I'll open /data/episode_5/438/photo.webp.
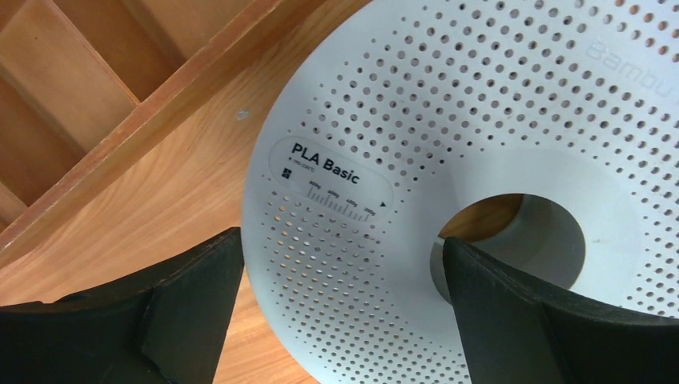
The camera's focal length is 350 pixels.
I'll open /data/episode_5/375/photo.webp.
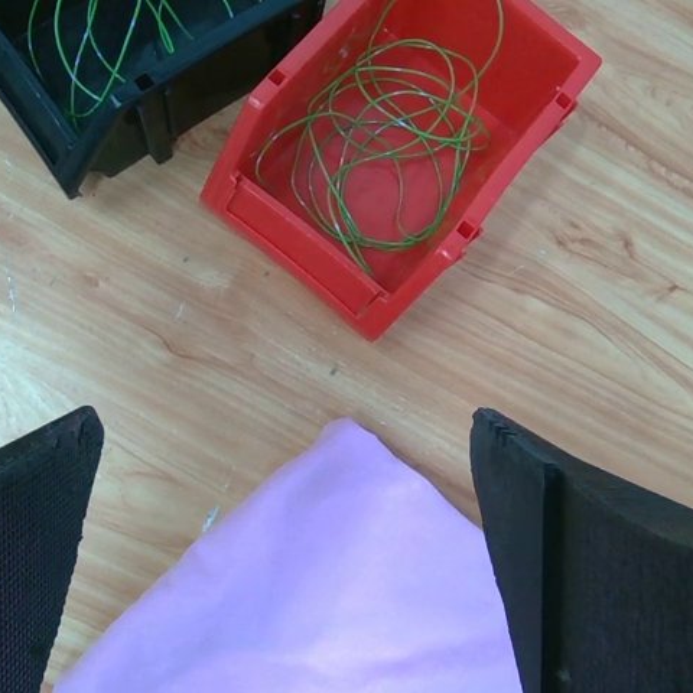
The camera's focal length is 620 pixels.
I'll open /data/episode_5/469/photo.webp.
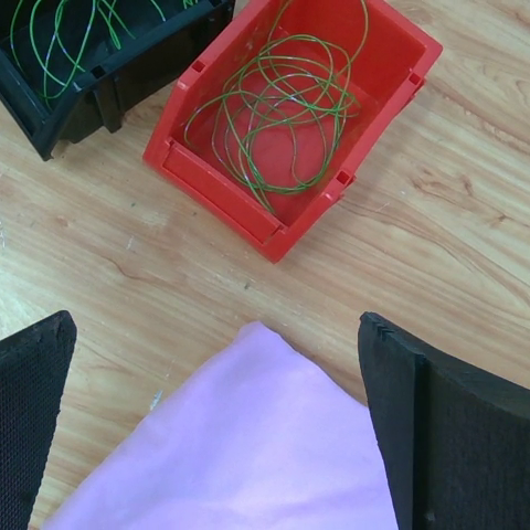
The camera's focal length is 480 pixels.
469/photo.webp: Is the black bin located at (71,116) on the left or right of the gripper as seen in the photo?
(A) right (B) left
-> (B) left
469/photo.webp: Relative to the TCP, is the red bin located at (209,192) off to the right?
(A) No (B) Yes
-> (A) No
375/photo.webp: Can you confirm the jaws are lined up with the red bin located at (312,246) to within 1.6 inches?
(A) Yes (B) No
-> (B) No
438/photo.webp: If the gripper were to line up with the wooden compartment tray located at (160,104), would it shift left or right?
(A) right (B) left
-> (B) left
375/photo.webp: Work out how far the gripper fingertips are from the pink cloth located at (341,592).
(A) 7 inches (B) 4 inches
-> (A) 7 inches
